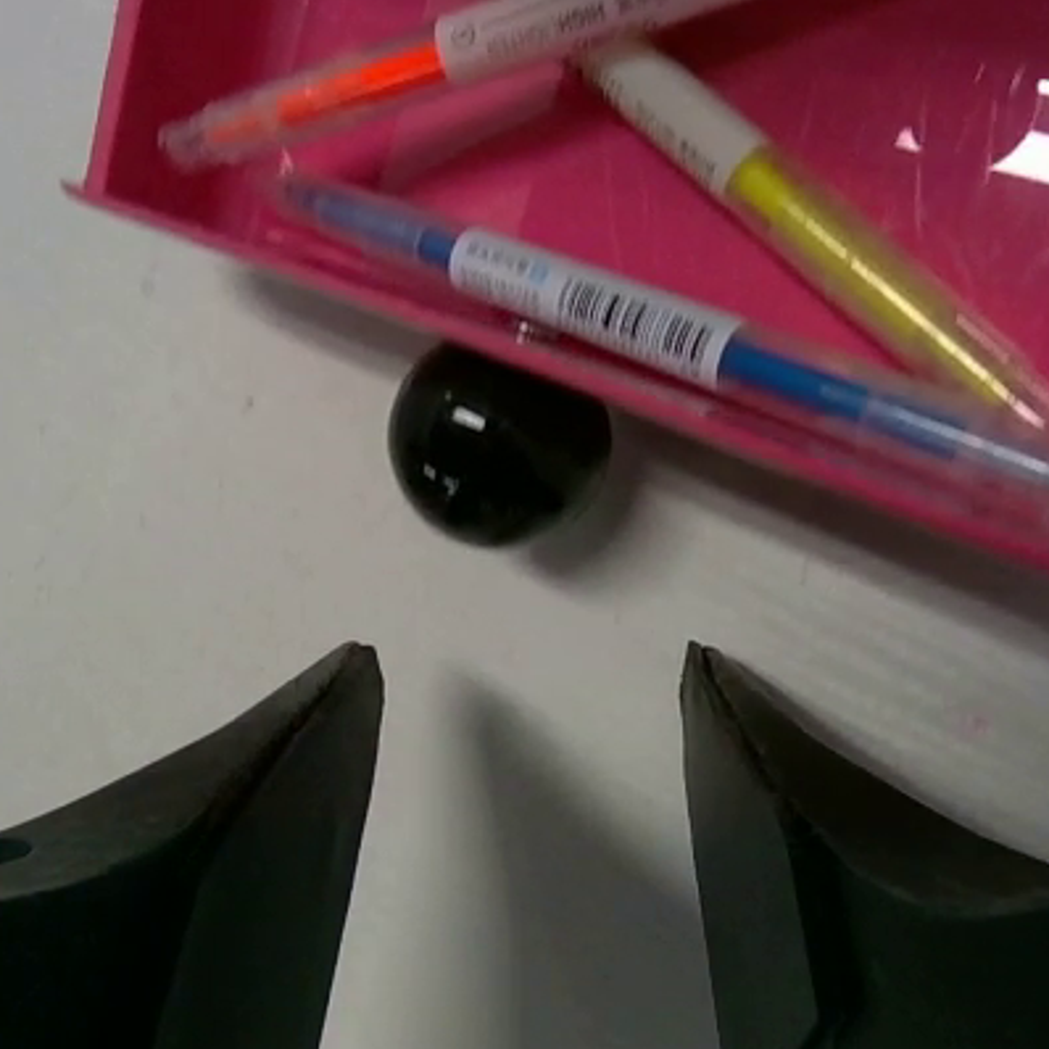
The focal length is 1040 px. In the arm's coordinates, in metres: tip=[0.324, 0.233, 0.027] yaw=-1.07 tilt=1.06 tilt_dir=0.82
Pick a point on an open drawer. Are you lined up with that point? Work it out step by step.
Open drawer: pixel (151, 69)
Going straight down, the gripper lands at: (578, 672)
Offset right in the image ≈ -0.057 m
Offset up in the image ≈ 0.095 m
Image right, in the arm's axes = (cos(yaw), sin(yaw)) = (cos(-1.07), sin(-1.07)) = (0.480, -0.877)
Image up, in the arm's axes = (-sin(yaw), cos(yaw)) = (0.877, 0.480)
Move = offset right × image right + offset up × image up = -0.057 × (0.480, -0.877) + 0.095 × (0.877, 0.480) = (0.056, 0.096) m
Goal = tip + move = (0.324, 0.233) + (0.056, 0.096) = (0.380, 0.329) m
Distance to move = √(0.056² + 0.096²) = 0.111 m
Lined up (within 0.02 m)? 0.111 ≥ 0.02, so no
